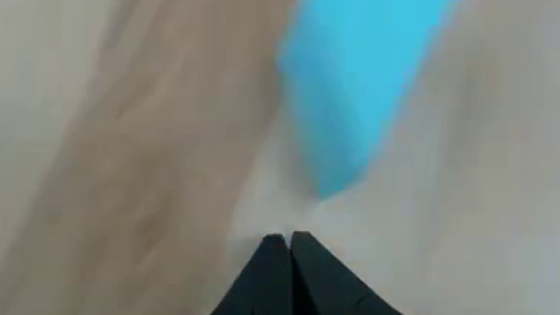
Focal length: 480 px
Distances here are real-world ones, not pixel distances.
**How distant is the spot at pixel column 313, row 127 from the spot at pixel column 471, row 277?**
1.8 inches

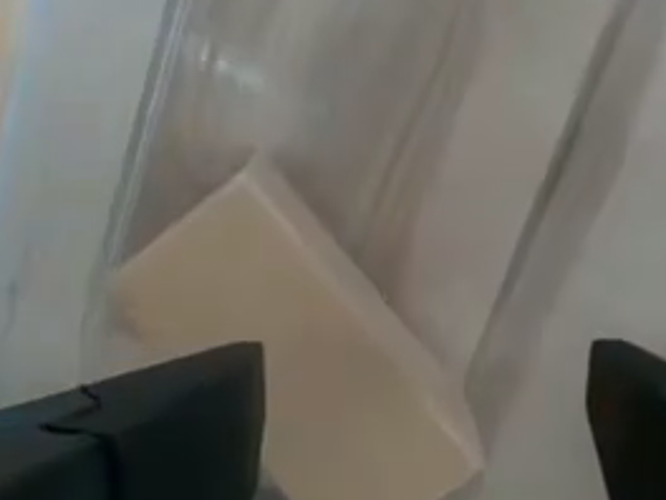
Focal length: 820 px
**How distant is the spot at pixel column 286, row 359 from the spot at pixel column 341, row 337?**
0.4 inches

